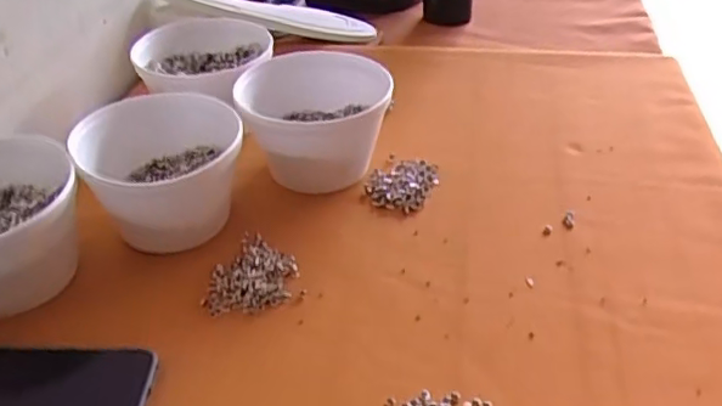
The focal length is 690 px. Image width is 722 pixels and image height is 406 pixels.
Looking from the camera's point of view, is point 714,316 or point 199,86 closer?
point 714,316

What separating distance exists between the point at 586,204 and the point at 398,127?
186 millimetres

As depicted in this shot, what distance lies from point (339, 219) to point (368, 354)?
13.4 cm

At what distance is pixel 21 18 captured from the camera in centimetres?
58.6

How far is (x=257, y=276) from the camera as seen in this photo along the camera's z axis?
0.50 m

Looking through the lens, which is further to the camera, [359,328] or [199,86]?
[199,86]

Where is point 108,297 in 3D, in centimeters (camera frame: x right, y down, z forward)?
(-17.9, 6.7, 48.8)

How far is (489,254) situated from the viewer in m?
0.52

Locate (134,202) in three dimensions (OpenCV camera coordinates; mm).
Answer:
(-157, 0, 477)

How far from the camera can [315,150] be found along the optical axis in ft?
1.79

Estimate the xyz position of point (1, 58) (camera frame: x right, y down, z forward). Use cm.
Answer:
(-28.8, -11.6, 55.3)

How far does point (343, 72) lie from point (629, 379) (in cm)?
35.1

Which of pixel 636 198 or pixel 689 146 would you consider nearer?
pixel 636 198

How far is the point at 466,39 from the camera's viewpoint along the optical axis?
84.9 cm

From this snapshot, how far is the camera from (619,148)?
0.62 m

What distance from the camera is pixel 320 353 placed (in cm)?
44.4

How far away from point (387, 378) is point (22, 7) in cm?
44.1

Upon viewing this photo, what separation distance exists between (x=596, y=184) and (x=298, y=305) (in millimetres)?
275

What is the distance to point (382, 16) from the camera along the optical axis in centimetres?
91.7

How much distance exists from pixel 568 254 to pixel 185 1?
524 millimetres

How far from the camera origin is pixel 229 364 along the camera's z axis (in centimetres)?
44.2

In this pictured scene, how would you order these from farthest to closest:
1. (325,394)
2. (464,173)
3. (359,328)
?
(464,173) > (359,328) > (325,394)

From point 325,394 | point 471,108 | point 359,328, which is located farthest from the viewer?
point 471,108
